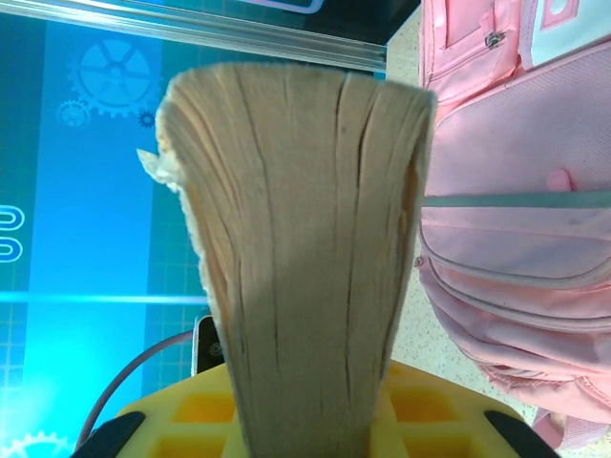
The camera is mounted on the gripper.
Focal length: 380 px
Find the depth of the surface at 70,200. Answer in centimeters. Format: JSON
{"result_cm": 64.5}
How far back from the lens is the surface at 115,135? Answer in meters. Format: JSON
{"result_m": 0.664}
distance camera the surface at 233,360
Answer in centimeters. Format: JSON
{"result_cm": 5.6}
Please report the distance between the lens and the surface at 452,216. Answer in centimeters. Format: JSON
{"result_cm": 32.3}
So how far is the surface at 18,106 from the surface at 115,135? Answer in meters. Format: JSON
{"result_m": 0.156}
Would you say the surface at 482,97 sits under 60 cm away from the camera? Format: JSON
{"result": true}
